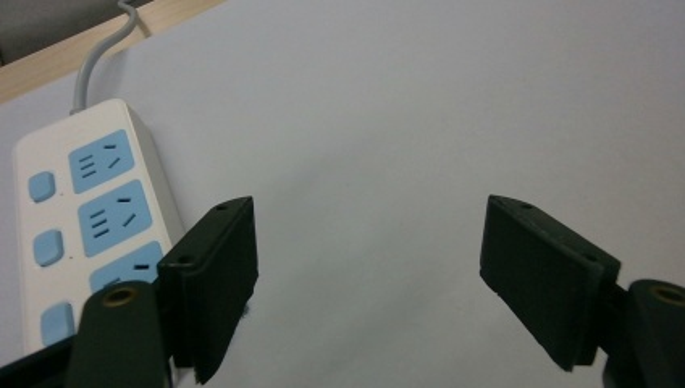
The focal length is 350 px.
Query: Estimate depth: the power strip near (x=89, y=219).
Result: Roughly 17.8 cm.
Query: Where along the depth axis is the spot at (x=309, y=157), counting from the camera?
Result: Roughly 22.2 cm.
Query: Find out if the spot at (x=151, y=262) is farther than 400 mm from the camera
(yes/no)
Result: No.
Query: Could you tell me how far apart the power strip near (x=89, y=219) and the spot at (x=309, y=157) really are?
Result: Roughly 12.3 cm.
